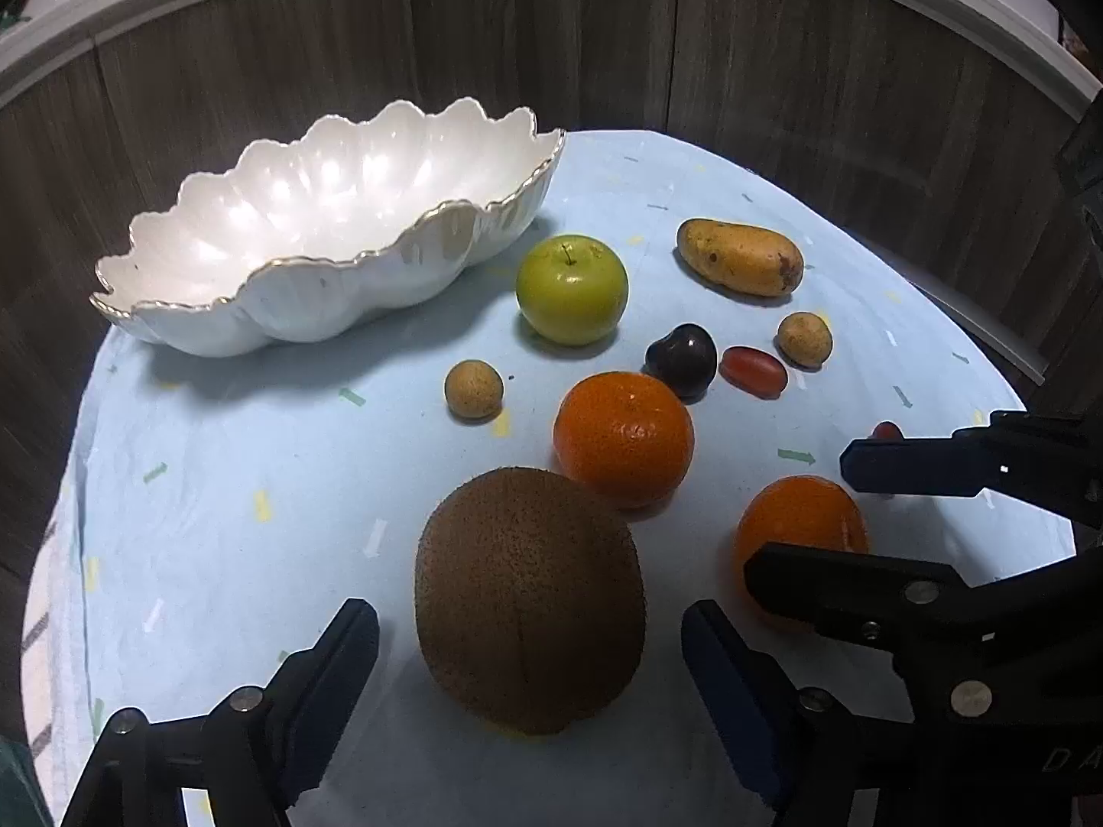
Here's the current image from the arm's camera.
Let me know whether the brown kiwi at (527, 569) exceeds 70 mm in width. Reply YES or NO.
NO
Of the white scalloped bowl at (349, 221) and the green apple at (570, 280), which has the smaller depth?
Looks like the green apple.
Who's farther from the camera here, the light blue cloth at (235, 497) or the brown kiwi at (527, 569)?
The light blue cloth is further.
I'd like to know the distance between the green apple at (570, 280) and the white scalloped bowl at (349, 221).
Around 206 mm, point to point.
